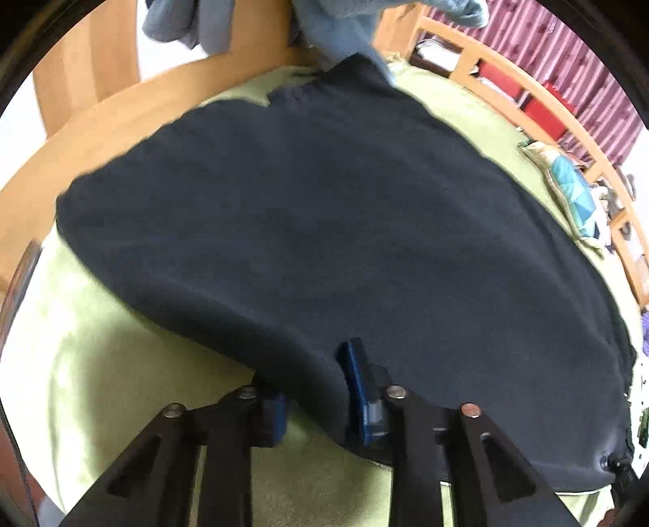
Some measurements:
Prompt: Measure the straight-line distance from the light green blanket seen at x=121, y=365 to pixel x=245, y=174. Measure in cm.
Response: 14

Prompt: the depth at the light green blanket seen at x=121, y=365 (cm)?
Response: 8

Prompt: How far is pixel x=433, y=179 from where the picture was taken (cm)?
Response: 21

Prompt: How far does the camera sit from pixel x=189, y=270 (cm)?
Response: 11

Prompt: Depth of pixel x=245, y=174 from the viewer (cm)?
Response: 16

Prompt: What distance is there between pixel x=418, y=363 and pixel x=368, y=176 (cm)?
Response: 15

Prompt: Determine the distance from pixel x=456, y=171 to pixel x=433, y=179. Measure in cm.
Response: 6

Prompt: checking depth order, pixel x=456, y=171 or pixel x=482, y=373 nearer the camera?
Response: pixel x=482, y=373

